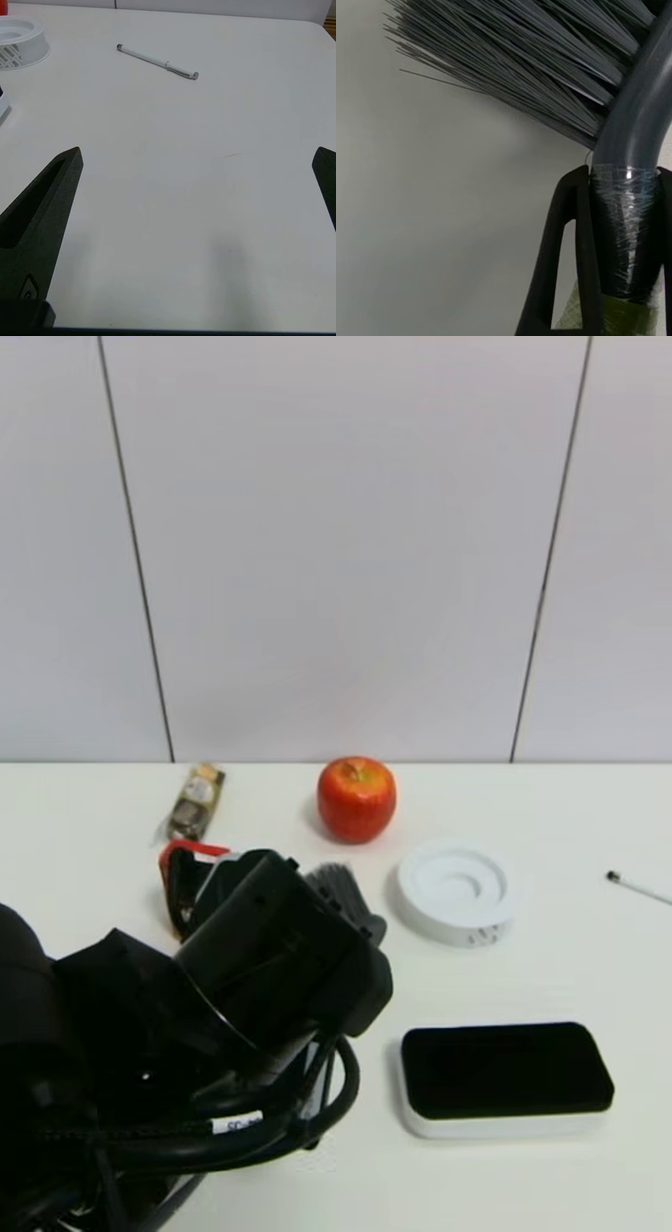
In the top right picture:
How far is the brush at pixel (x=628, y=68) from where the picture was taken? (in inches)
approx. 4.3 in
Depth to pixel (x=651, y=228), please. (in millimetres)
approx. 105 mm
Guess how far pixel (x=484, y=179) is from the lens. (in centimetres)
approx. 16.7 cm
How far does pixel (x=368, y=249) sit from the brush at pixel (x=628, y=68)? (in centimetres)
approx. 11.4 cm
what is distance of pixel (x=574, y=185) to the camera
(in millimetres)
approx. 112 mm
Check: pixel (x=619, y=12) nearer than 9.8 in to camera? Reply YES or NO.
YES
